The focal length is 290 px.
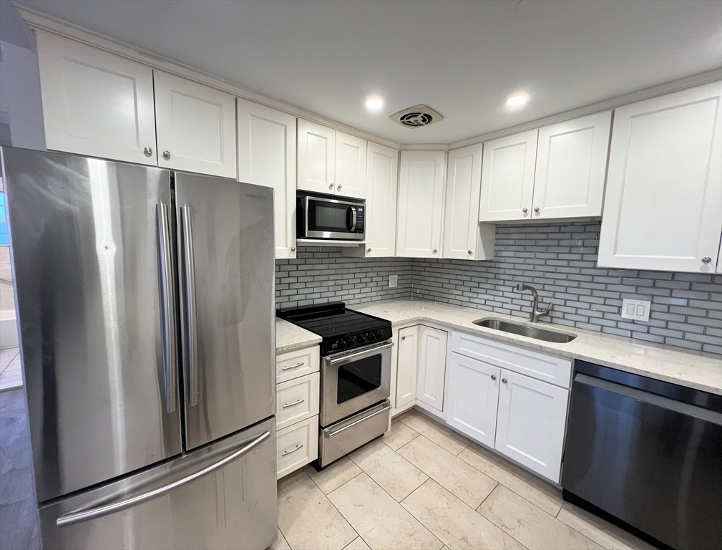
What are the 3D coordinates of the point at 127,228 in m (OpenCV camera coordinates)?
(-0.80, -0.16, 0.99)

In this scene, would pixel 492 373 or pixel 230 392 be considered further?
pixel 492 373

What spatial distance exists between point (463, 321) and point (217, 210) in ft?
6.32

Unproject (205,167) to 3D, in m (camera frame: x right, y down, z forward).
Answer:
(-0.88, -0.61, 1.64)

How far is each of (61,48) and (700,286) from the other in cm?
348

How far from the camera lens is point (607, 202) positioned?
1798 mm

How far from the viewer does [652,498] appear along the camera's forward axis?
58.1 inches

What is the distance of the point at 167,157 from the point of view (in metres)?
1.51

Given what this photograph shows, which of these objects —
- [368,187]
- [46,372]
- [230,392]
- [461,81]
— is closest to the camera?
[46,372]

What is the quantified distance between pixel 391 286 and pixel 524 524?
211cm

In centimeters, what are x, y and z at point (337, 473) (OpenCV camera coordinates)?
(-16, 137, 201)

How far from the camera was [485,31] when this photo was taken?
3.95ft

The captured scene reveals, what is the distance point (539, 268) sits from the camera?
2.37m

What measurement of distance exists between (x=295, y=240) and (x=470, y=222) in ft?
4.88

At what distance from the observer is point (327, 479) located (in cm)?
195

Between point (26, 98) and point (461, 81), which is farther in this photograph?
point (26, 98)

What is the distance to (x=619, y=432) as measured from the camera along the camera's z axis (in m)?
1.55

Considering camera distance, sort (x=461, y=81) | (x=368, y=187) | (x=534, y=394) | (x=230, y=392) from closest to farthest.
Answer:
1. (x=230, y=392)
2. (x=461, y=81)
3. (x=534, y=394)
4. (x=368, y=187)

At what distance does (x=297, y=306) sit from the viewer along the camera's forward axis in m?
2.46

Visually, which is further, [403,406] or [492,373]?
[403,406]

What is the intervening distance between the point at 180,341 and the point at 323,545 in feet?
4.38

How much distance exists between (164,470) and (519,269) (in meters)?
2.65

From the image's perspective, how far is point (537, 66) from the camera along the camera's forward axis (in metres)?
1.44
